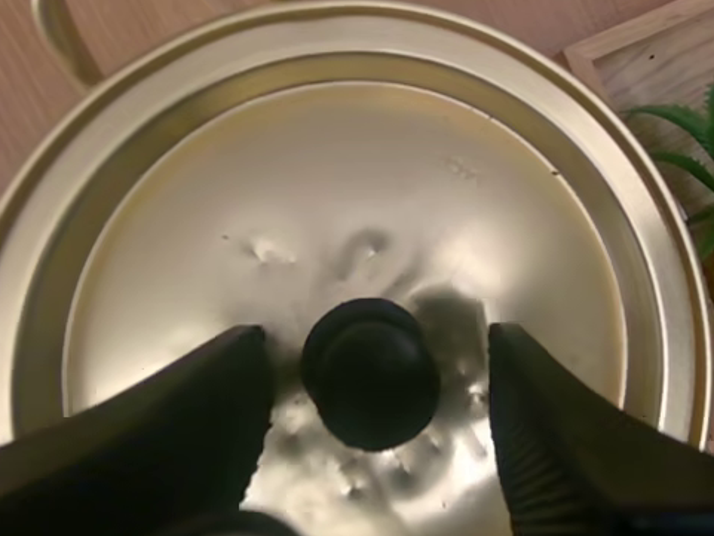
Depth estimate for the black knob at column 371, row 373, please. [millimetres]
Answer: 106 mm
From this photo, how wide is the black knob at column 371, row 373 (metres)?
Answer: 0.024 m
